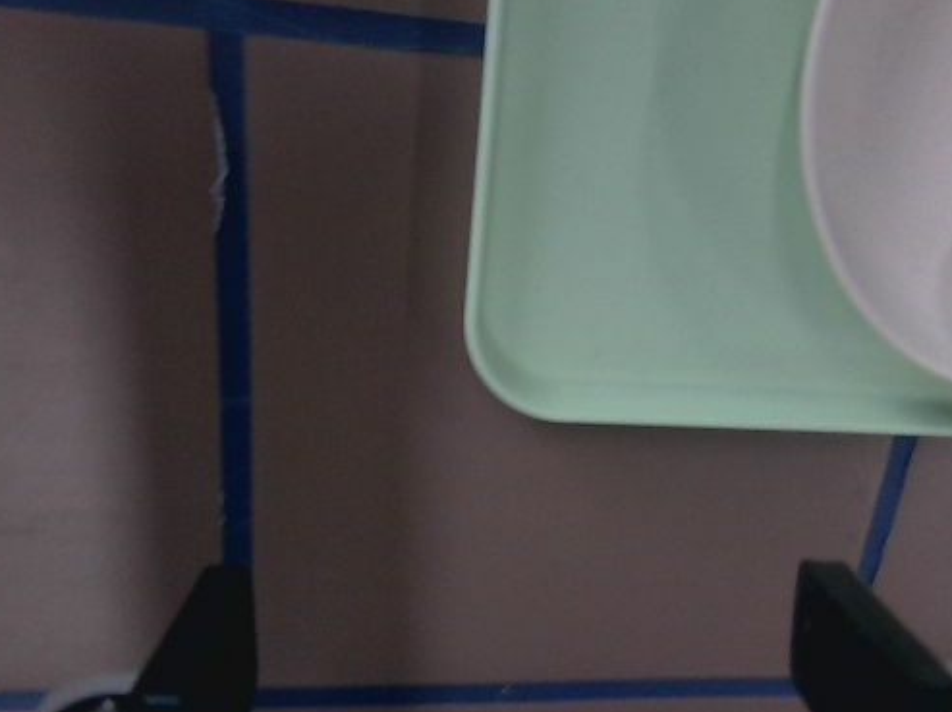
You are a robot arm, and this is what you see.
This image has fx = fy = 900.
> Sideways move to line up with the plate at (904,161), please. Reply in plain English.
0.129 m right or so.
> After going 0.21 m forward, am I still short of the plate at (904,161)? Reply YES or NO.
NO
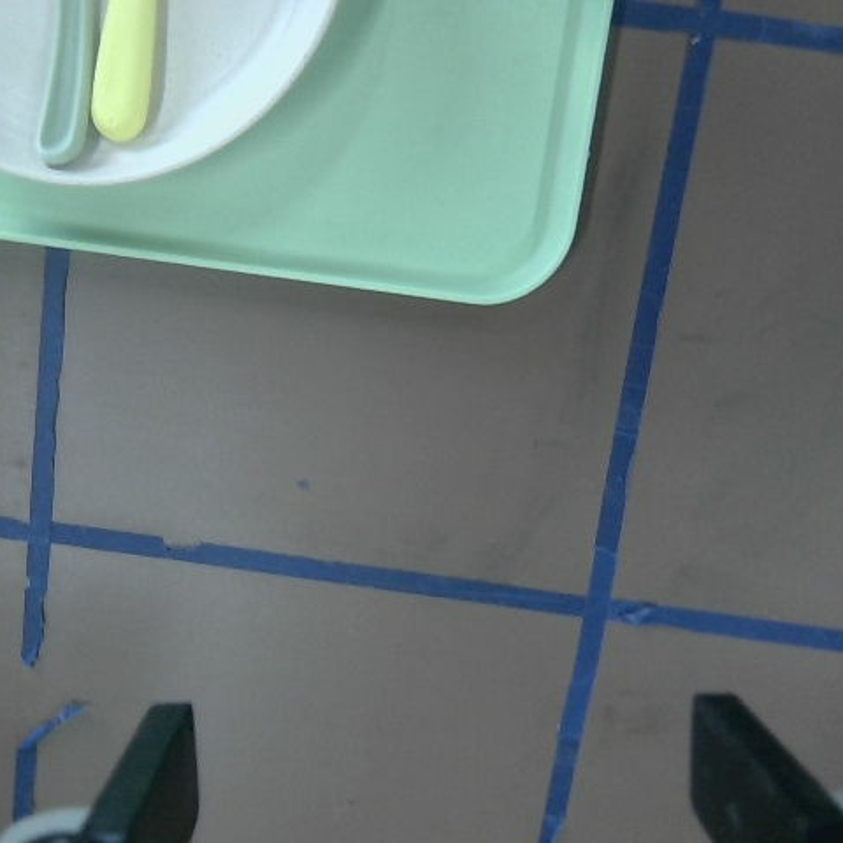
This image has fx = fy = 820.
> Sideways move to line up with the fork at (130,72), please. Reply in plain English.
0.105 m left or so.
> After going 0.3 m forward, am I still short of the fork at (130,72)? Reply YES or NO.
NO
